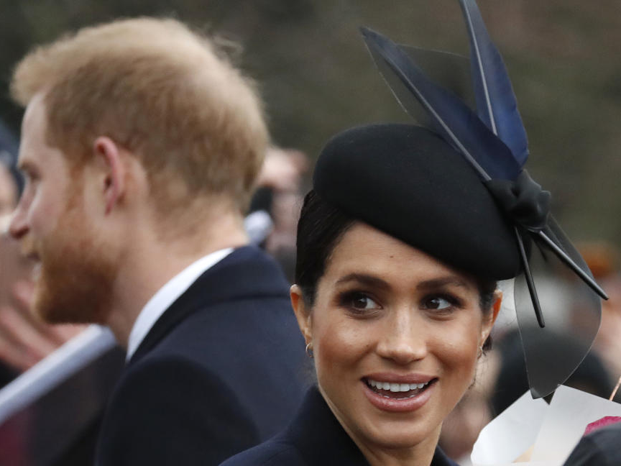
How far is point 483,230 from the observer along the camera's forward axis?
4463mm

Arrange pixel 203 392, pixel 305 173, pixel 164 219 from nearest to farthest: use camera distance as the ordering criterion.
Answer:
pixel 203 392 < pixel 164 219 < pixel 305 173

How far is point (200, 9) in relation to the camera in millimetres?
25557

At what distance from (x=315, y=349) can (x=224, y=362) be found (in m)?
1.06

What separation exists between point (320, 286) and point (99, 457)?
1.31 metres

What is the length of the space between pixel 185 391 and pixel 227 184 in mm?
1358

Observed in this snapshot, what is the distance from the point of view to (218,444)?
5440 millimetres

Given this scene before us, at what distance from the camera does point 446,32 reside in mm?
31478

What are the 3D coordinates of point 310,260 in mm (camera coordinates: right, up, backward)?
(1, -55, -4750)

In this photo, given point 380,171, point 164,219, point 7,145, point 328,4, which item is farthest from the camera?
point 328,4

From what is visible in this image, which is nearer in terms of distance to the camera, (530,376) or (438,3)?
(530,376)

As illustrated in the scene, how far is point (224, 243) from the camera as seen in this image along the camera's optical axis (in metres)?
6.69

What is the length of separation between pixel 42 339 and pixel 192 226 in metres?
3.26

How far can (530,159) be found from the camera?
3042cm

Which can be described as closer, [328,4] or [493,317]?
[493,317]

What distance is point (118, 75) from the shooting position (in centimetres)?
667

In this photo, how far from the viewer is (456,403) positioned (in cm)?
469

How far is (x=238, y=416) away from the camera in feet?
18.0

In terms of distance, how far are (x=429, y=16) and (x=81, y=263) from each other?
25.6 m

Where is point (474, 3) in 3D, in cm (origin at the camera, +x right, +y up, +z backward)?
(34, 48, -503)

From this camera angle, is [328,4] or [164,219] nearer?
[164,219]

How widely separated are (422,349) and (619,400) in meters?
4.24

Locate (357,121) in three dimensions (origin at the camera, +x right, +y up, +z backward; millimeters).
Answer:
(554, 1306, -28050)
